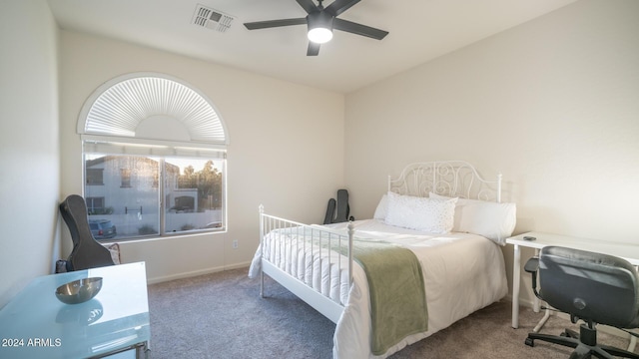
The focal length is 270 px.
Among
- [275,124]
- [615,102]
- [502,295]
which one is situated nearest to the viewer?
[615,102]

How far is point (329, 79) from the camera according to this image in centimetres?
403

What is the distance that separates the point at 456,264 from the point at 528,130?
1546 mm

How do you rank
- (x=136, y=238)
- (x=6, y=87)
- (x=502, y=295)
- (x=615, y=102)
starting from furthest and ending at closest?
(x=136, y=238) > (x=502, y=295) > (x=615, y=102) > (x=6, y=87)

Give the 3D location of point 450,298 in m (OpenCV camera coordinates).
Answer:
(1.05, 0.96, 2.13)

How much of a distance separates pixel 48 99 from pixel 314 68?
276cm

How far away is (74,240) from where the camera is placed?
2.56 m

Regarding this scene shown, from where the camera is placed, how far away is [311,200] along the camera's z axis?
4406 mm

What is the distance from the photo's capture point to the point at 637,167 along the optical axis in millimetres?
2027

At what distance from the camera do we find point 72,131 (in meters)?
2.77

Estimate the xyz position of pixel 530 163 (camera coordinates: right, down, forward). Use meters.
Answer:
(2.06, -0.16, 2.58)

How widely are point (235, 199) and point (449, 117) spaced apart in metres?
2.98

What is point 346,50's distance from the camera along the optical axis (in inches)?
123

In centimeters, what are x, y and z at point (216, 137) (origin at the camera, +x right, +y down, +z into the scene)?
(-139, -57, 357)

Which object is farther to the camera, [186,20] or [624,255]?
[186,20]

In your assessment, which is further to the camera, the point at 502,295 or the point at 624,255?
the point at 502,295

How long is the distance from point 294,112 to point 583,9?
3322 mm

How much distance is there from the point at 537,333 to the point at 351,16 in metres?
3.04

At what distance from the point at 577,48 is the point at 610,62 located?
27cm

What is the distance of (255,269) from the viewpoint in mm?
2814

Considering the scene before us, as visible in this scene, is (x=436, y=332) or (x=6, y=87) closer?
(x=6, y=87)

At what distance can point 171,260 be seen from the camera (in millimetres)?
3256

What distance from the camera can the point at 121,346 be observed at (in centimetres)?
98
